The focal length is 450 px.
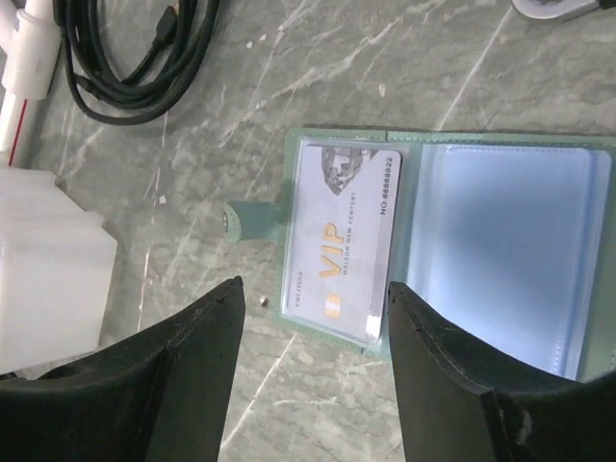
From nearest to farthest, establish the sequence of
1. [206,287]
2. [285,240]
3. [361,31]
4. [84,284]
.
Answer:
[361,31] < [285,240] < [206,287] < [84,284]

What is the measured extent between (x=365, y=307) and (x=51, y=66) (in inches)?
14.13

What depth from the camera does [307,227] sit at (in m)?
0.22

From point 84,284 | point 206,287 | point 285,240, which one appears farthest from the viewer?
point 84,284

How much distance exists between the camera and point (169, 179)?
311 millimetres

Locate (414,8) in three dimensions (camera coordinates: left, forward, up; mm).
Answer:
(-46, 194, 97)

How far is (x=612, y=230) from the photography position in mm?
150

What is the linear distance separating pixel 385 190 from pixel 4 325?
26.9 cm

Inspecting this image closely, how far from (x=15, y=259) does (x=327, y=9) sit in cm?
24.1

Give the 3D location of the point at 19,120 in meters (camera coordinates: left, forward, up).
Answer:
(0.257, 0.413, 0.099)

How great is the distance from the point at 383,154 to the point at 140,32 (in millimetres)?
225

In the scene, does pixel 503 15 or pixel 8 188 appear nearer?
pixel 503 15

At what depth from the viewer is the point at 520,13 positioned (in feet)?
0.55

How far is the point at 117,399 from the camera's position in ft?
0.21

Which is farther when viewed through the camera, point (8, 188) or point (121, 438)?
point (8, 188)

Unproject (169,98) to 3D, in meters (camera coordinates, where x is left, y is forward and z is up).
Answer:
(0.086, 0.285, 0.082)

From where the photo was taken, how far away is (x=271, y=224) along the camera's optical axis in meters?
0.24

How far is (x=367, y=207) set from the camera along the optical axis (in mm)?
201

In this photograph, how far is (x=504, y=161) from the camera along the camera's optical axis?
165mm

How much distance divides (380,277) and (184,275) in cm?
15.6

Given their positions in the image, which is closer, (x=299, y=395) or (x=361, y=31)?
(x=361, y=31)

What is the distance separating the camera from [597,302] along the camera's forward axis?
15.4 cm

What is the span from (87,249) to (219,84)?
158 millimetres
